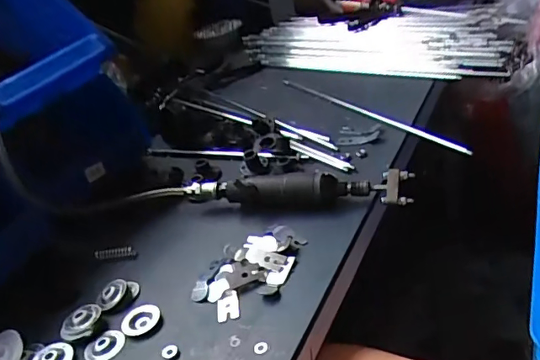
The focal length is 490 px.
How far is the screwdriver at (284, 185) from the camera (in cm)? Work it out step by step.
Edge pixels: (182, 188), (399, 187)
True span across the view: about 26.3 cm
Span in pixels = sqrt((399 - 182)^2 + (188 - 187)^2) = 217 px
Distance = focal length * true span / span in pixels = 490 * 26.3 / 217 = 59.4 cm
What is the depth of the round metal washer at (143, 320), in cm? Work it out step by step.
Edge pixels: (122, 320), (160, 320)
True span across the view: about 3.9 cm
Span in pixels = 160 - 122 = 38 px
Distance = focal length * true span / span in pixels = 490 * 3.9 / 38 = 50.3 cm
